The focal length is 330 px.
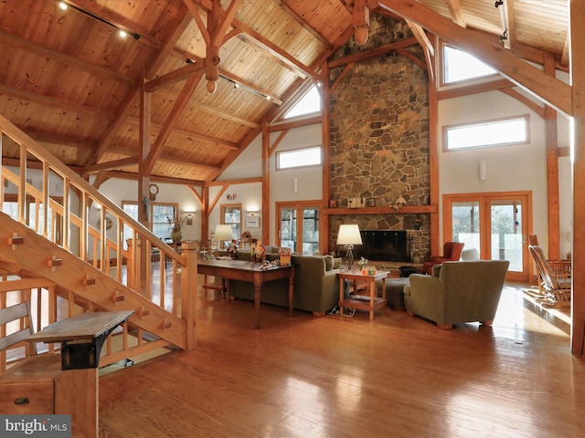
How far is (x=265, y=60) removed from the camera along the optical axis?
8.73 m

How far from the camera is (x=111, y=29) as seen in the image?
646 cm

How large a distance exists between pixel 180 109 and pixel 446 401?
22.2 ft

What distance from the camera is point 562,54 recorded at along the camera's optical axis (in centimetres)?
630

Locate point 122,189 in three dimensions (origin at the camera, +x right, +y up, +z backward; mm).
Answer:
(-5077, 890, -10031)

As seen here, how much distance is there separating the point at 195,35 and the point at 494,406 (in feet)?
26.0

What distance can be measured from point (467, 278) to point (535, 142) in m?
4.72

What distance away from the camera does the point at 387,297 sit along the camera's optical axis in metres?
5.03

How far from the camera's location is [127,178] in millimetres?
9977

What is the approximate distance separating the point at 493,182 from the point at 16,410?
8.19 metres

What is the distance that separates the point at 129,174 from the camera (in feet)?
32.7

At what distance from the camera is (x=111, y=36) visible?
656 centimetres

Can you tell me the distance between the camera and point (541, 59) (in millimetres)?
6629

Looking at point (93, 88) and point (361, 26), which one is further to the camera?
point (93, 88)

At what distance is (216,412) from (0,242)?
179 centimetres

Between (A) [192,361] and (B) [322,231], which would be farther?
(B) [322,231]

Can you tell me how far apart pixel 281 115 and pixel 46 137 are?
6.16 meters

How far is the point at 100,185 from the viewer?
30.2 ft

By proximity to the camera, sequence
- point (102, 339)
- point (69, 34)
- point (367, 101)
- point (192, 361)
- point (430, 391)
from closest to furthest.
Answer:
point (102, 339)
point (430, 391)
point (192, 361)
point (69, 34)
point (367, 101)

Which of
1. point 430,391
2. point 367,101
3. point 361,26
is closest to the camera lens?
point 430,391

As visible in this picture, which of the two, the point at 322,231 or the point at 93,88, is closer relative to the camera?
the point at 93,88

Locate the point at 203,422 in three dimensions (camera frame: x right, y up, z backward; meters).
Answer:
(-0.57, -1.31, -2.15)

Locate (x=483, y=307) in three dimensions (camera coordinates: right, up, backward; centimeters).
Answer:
(229, -106, -400)
